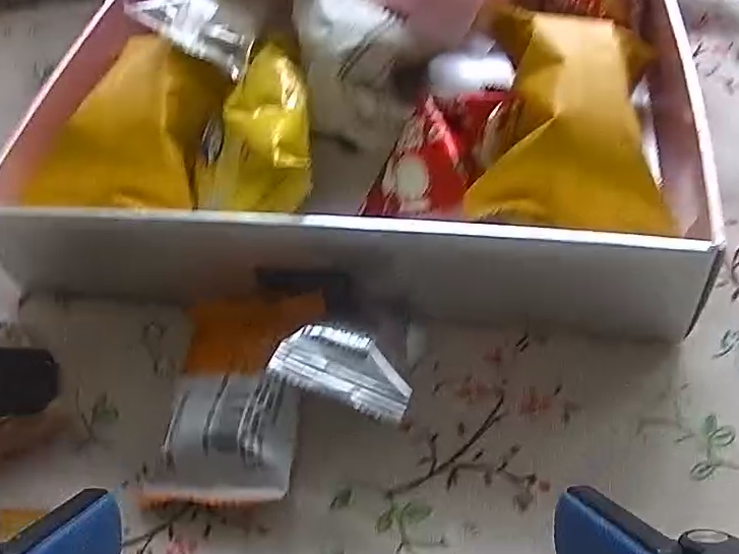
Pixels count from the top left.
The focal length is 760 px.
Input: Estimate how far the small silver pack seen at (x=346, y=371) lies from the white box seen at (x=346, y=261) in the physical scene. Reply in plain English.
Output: The distance of the white box seen at (x=346, y=261) from the small silver pack seen at (x=346, y=371) is about 0.039 m.
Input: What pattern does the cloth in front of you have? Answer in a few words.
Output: Floral sprigs with leaves
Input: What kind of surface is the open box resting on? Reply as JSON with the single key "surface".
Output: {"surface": "light-coloured fabric"}
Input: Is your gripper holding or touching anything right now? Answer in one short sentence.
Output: No, there is nothing between my gripper's fingers.
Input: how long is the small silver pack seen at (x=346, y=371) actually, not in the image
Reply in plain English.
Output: The longest visible dimension of the small silver pack seen at (x=346, y=371) is 0.038 m.
